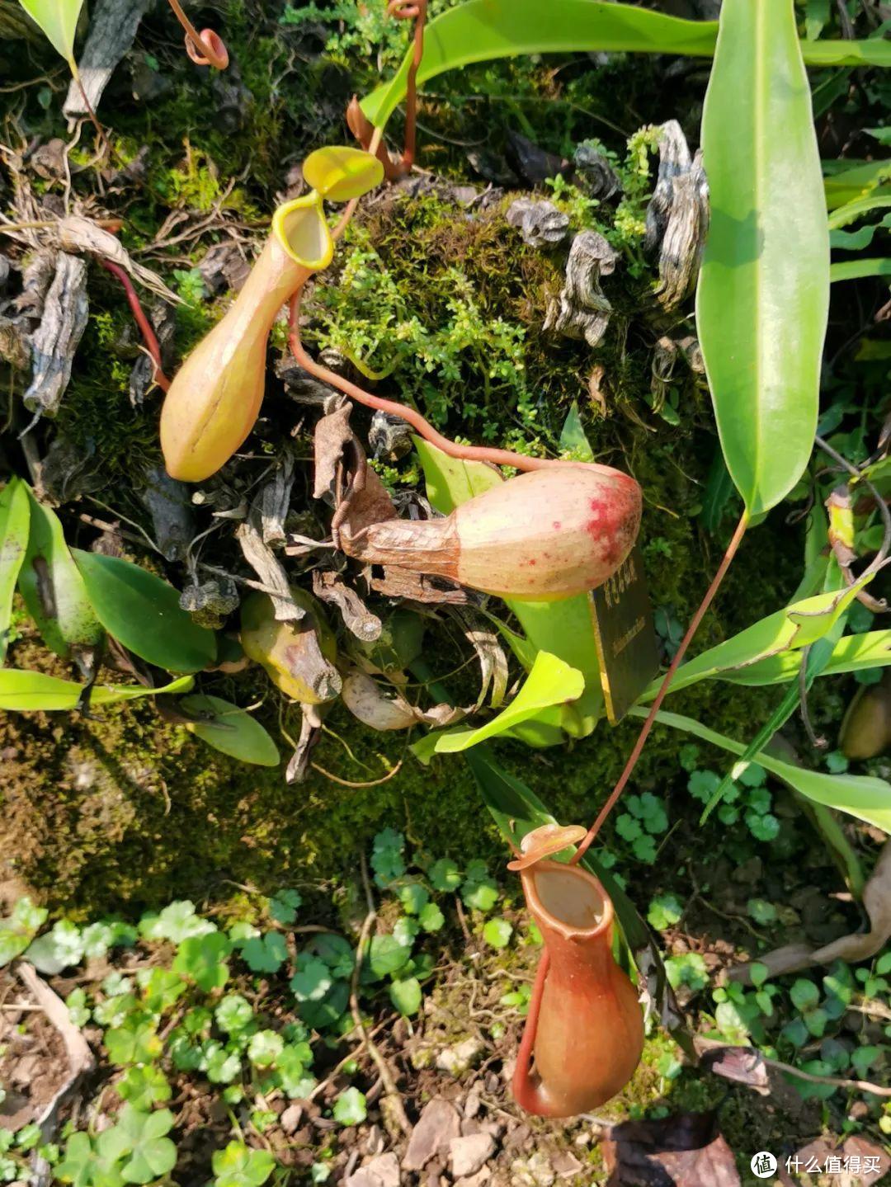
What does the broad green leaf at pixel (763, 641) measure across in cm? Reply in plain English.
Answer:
Around 2.8 centimeters across.
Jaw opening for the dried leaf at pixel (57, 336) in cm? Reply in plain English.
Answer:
Best guess: 1.9 centimeters.
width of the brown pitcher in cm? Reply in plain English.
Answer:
4.4 centimeters or so.
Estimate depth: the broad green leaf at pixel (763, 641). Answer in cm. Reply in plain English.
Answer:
The camera is 49.0 centimeters from the broad green leaf at pixel (763, 641).
